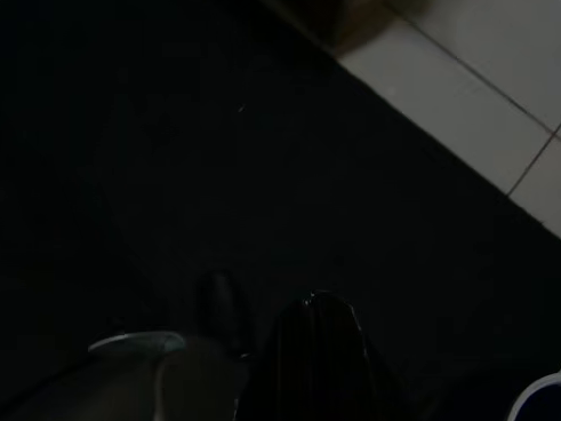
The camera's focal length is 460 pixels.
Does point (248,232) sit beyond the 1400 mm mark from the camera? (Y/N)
N

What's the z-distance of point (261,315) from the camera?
631 mm

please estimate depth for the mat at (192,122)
651 mm

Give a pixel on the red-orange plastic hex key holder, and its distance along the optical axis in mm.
I can't see the red-orange plastic hex key holder here.

